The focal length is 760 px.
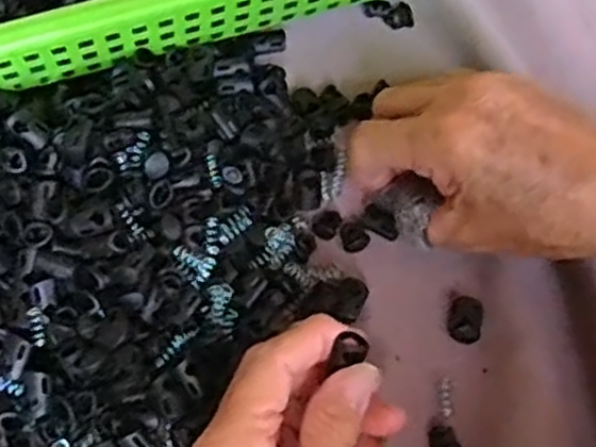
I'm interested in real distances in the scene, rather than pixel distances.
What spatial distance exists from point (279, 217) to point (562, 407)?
0.15 metres

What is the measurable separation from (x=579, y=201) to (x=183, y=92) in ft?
0.62

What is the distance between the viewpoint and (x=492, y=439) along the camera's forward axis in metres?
0.32

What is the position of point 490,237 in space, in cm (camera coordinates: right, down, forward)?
(8.1, 0.6, 32.3)

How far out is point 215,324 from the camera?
0.34 metres

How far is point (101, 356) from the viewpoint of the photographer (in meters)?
0.32

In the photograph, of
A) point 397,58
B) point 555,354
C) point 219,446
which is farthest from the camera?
point 397,58

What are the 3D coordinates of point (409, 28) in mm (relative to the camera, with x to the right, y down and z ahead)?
(63, -111, 432)

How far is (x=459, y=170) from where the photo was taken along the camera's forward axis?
30.7 cm

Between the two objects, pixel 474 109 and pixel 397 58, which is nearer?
pixel 474 109

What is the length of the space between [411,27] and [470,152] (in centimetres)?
15.5

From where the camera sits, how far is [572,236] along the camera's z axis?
301 millimetres

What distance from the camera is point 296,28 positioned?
0.42 metres

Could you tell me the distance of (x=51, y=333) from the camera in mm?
323

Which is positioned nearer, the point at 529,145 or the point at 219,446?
the point at 219,446

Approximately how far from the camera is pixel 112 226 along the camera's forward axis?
0.33 meters

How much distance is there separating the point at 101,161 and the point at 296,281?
10.5cm

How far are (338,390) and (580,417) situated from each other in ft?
0.38

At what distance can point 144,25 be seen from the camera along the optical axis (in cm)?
36.1

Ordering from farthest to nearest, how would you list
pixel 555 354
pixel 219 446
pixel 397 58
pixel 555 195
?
pixel 397 58 > pixel 555 354 > pixel 555 195 > pixel 219 446

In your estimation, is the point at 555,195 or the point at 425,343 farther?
the point at 425,343

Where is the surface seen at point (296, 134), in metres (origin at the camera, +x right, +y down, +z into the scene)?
(-0.001, -0.045, 0.387)

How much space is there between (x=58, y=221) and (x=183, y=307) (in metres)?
0.07
